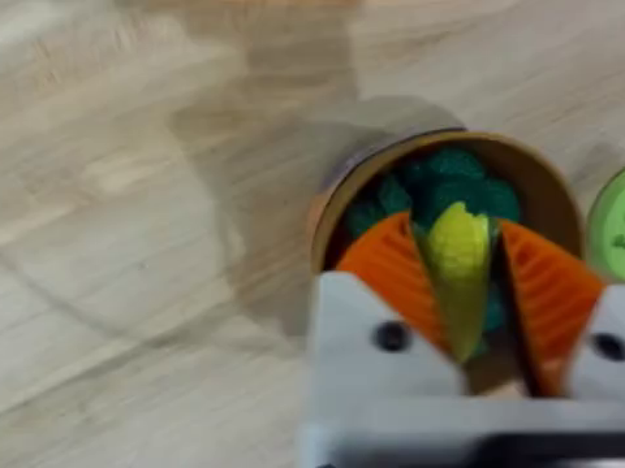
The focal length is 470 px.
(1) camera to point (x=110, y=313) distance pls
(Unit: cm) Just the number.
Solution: 29.3
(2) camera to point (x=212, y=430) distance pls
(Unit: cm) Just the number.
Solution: 31.9
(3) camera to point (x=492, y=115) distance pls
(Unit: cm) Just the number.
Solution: 30.2
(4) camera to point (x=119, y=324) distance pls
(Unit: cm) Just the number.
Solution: 29.6
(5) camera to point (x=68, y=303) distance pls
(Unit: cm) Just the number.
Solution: 28.9
